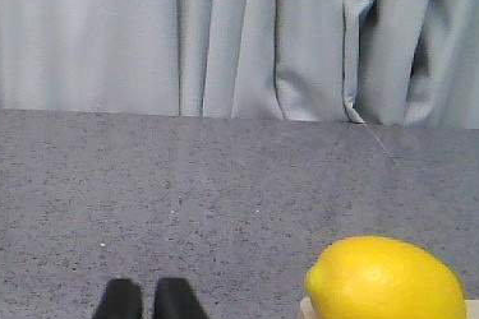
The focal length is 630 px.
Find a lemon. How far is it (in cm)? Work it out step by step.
Position in the image: (385, 296)
Edges: (311, 296), (464, 296)
Size in the image = 464 - 311 = 153 px
Physical size: about 8.0 cm
Distance from the camera = focal length * physical size / size in the image = 630 * 8.0 / 153 = 32.9 cm
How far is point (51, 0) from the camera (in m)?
0.67
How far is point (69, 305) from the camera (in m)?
0.41
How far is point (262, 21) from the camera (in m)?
0.65
